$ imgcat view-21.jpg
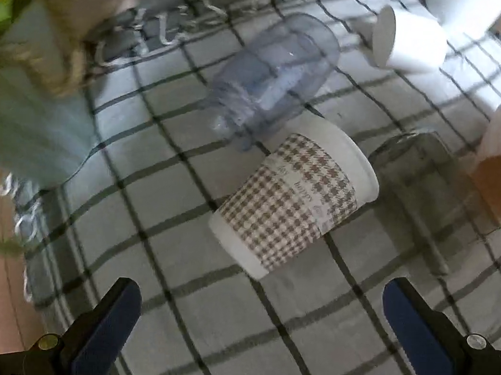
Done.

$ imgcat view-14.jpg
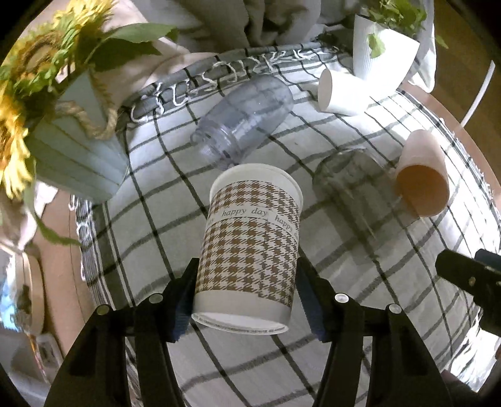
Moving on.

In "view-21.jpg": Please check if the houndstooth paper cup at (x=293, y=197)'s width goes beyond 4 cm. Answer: Yes.
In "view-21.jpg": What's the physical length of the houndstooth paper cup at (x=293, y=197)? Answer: I'd put the houndstooth paper cup at (x=293, y=197) at 9.6 cm.
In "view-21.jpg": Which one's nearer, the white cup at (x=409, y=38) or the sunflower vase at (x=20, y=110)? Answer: It's the sunflower vase.
